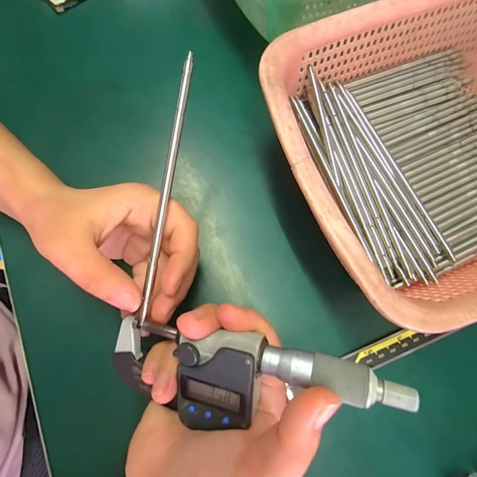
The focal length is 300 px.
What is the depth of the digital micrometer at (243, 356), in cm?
14.9
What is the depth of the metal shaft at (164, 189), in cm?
17.6
